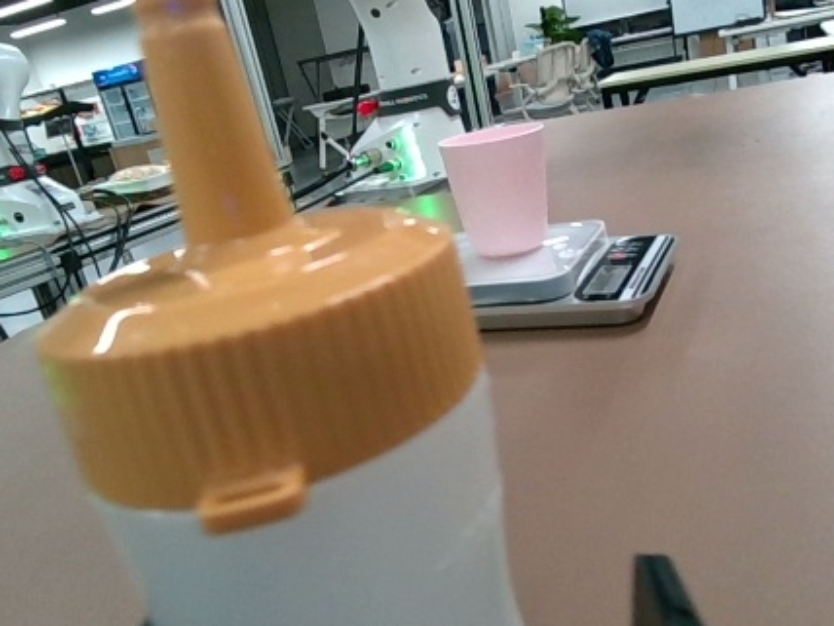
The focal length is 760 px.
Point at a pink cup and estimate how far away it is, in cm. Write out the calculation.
Location: (495, 166)
Endpoints: (455, 196), (544, 185)
Span in pixels = √((544 - 455)² + (196 - 185)²) = 90 px
True span ≈ 6.3 cm
Distance = focal length · true span / span in pixels = 760 · 6.3 / 90 = 53.2 cm
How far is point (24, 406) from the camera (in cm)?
55.1
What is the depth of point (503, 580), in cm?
10.8
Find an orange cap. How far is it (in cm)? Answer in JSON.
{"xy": [240, 367], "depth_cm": 7.3}
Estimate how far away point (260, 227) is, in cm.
9.0
